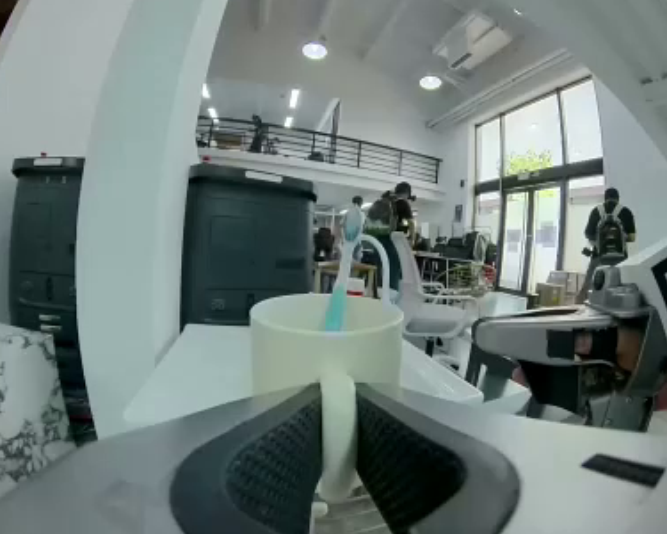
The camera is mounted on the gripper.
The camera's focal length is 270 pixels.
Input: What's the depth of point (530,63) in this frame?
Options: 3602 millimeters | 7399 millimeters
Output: 3602 millimeters
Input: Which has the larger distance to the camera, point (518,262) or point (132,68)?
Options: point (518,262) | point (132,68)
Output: point (518,262)
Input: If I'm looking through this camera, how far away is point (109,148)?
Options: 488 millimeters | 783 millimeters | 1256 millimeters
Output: 488 millimeters
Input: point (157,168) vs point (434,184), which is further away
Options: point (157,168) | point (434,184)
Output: point (434,184)
